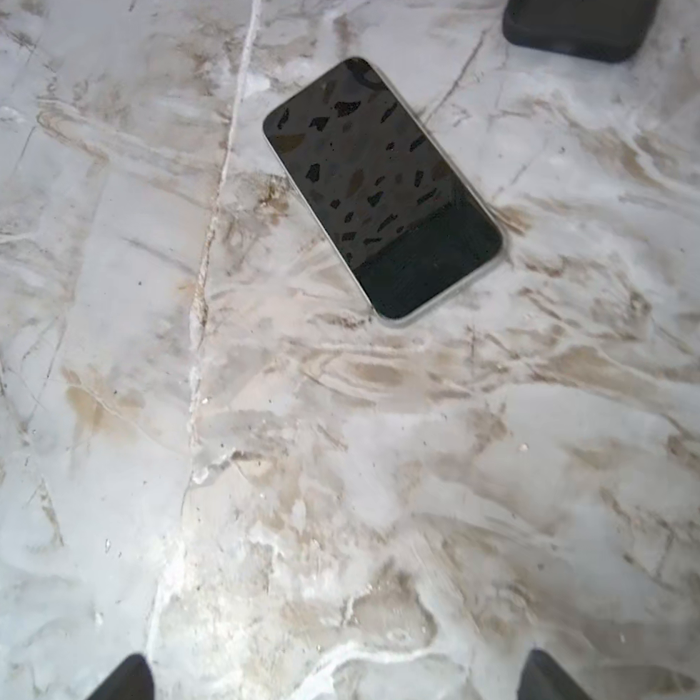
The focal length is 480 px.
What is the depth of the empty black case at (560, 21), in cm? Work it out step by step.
True size ≈ 7.5 cm
Endpoints: (502, 21), (653, 21)
Apparent size = 653 - 502 = 151 px
Depth = focal length × true size / apparent size = 480 × 7.5 / 151 = 23.8 cm
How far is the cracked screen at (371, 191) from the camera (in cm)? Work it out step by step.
True size ≈ 7.0 cm
Endpoints: (320, 225), (438, 148)
Apparent size = √((438 - 320)² + (225 - 148)²) = 141 px
Depth = focal length × true size / apparent size = 480 × 7.0 / 141 = 23.8 cm
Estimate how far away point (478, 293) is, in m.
0.233
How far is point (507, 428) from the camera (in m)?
0.213
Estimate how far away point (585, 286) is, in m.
0.223
